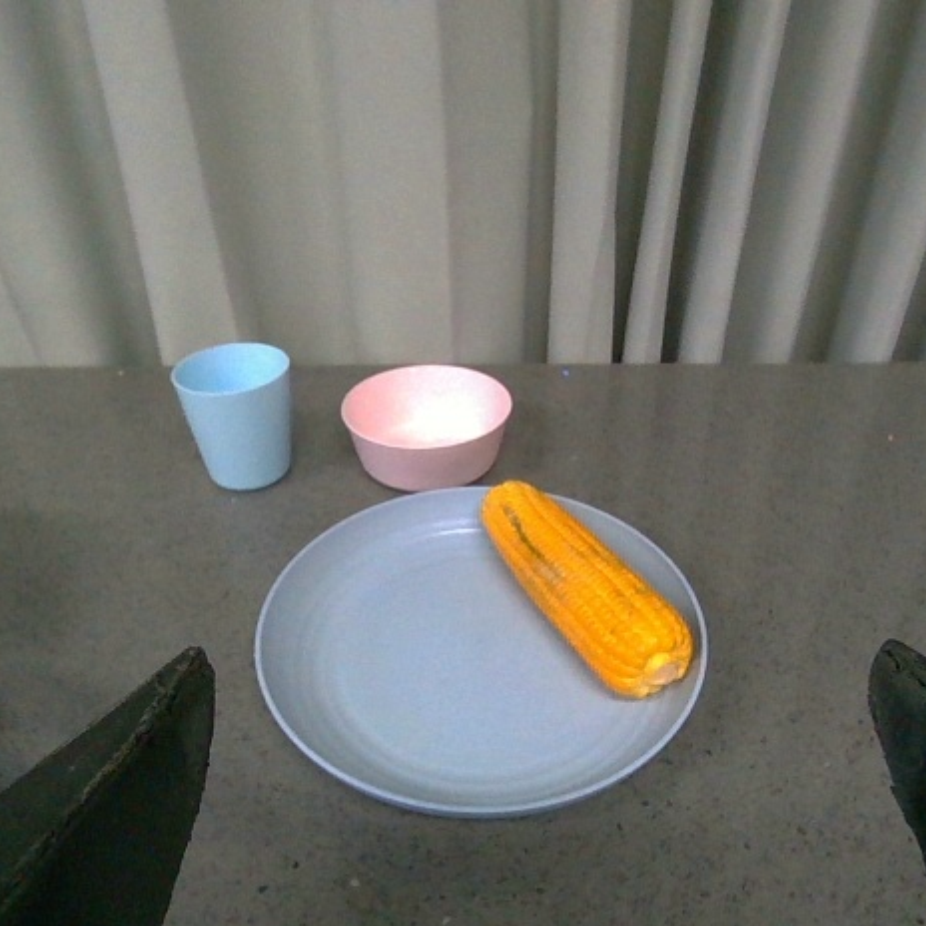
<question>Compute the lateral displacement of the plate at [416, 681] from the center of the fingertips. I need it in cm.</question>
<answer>3.8 left</answer>
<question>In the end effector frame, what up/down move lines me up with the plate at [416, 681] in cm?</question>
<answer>21.6 down</answer>
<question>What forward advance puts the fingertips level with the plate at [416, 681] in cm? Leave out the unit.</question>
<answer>22.3</answer>
